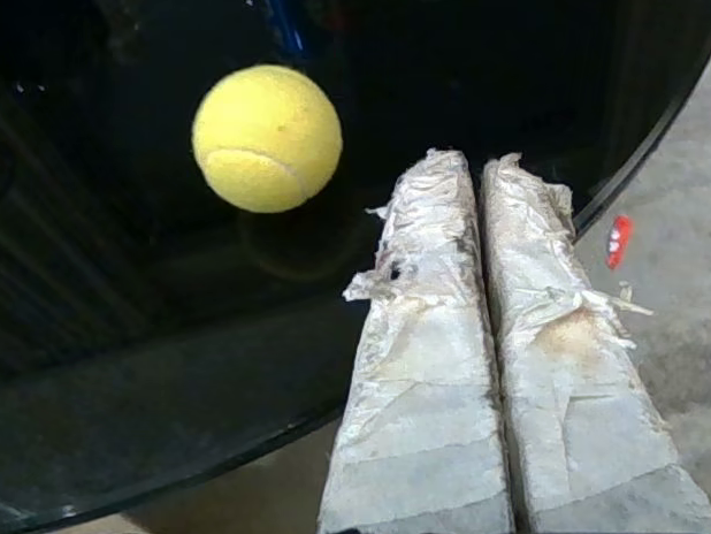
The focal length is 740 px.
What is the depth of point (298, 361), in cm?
30.5
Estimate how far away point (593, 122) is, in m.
0.356
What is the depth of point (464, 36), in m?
0.395
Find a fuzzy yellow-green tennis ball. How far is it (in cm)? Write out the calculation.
Position in the image: (266, 123)
Edge pixels: (234, 72), (300, 204)
Apparent span = √((300 − 234)² + (204 − 72)²) = 148 px
True span ≈ 6.2 cm
Depth = focal length × true span ÷ apparent span = 740 × 6.2 ÷ 148 = 31.0 cm
